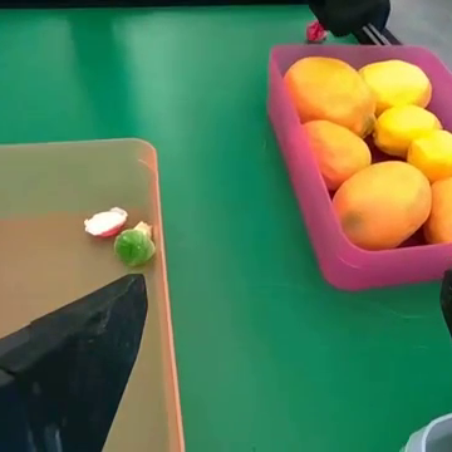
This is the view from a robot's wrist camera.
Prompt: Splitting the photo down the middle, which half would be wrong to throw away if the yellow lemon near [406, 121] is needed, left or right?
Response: right

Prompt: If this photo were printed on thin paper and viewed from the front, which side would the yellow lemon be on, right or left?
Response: right

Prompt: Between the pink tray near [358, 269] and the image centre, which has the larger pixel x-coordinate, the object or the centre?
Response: the object

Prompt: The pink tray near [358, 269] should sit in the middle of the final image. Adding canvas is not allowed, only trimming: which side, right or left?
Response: left

